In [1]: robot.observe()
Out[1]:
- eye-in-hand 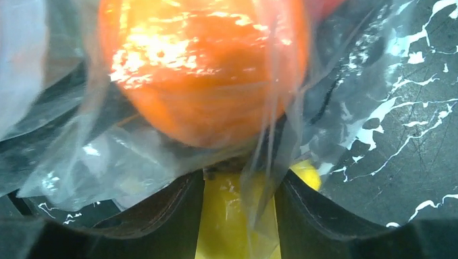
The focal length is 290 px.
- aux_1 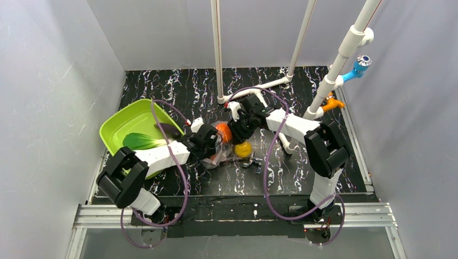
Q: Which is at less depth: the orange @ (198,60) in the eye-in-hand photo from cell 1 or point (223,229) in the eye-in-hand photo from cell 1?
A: The orange @ (198,60) in the eye-in-hand photo from cell 1
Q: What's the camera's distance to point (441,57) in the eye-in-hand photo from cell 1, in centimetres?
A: 14.6 centimetres
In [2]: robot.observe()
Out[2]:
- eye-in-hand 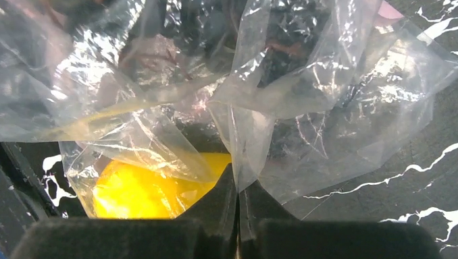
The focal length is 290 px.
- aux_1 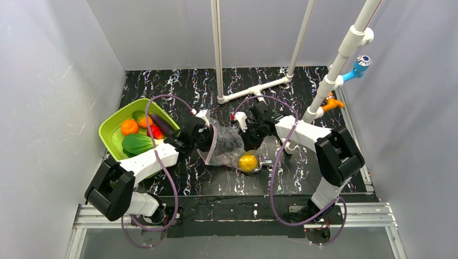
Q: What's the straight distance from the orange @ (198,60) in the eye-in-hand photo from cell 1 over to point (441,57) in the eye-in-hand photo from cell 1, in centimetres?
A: 12.7 centimetres
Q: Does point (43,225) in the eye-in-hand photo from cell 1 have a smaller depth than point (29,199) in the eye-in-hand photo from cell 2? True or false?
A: True
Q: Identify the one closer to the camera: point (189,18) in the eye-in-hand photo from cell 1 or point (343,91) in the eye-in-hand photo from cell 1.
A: Point (189,18) in the eye-in-hand photo from cell 1
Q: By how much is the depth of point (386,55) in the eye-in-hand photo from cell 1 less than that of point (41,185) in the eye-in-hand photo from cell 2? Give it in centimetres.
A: 9.8 centimetres
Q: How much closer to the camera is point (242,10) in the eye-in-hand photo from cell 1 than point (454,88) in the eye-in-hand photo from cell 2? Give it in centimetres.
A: 4.0 centimetres
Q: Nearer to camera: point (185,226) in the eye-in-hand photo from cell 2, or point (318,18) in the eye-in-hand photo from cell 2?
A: Point (185,226) in the eye-in-hand photo from cell 2
